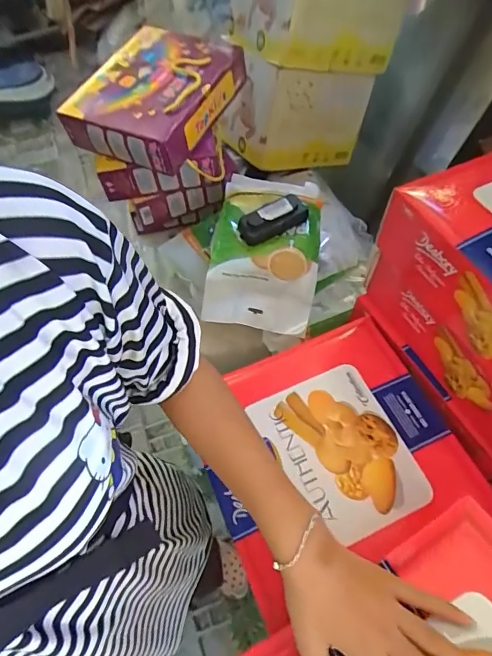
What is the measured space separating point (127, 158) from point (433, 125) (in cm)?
66.3

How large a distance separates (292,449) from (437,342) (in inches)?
8.23

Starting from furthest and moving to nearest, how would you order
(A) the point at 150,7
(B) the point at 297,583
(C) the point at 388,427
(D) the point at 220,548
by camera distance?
(D) the point at 220,548 → (A) the point at 150,7 → (C) the point at 388,427 → (B) the point at 297,583

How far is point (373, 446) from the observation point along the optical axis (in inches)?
18.69

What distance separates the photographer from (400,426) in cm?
48.9

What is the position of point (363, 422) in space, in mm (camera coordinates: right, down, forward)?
(134, 108, 488)

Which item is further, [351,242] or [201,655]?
[201,655]

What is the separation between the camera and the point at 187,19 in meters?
1.07

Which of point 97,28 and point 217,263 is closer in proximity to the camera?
point 217,263

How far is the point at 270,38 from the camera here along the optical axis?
0.74m

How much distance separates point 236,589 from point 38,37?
8.268ft

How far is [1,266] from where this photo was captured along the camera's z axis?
18.6 centimetres

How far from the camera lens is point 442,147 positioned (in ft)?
3.05

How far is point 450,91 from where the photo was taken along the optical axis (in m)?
0.94

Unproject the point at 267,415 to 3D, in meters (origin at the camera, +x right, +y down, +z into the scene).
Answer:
(0.025, 0.101, 0.494)

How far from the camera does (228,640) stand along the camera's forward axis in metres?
1.13

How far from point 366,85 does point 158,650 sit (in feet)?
3.17

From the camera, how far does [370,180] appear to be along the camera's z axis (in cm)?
109.3

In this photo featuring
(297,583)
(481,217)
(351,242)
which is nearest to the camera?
(297,583)

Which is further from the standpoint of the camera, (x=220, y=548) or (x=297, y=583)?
(x=220, y=548)

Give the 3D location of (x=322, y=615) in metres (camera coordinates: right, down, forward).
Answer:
(0.059, 0.219, 0.326)

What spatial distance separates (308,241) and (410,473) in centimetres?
35.6

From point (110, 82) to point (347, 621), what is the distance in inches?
28.91
